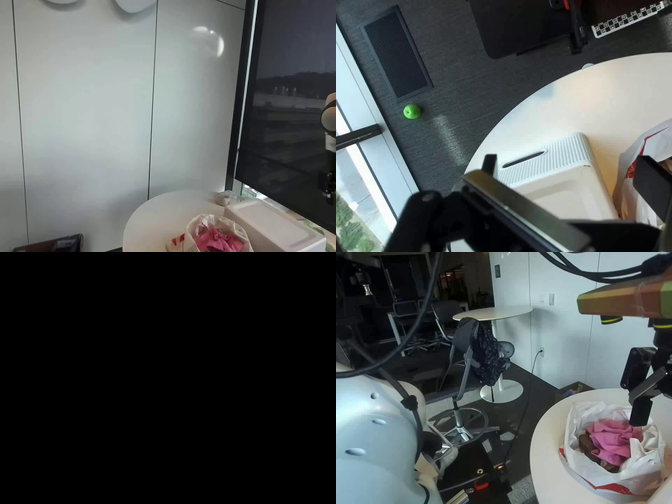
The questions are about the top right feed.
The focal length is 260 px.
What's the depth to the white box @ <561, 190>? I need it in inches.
17.6 inches
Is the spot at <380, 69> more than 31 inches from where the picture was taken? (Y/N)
Y
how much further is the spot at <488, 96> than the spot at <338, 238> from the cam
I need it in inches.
15.7 inches
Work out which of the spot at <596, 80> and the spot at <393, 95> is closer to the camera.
the spot at <596, 80>
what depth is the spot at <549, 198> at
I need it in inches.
18.0 inches
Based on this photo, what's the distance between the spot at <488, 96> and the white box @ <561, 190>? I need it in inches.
40.4 inches
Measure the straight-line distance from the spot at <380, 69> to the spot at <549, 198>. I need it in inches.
54.5 inches
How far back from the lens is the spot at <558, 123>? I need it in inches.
23.2 inches
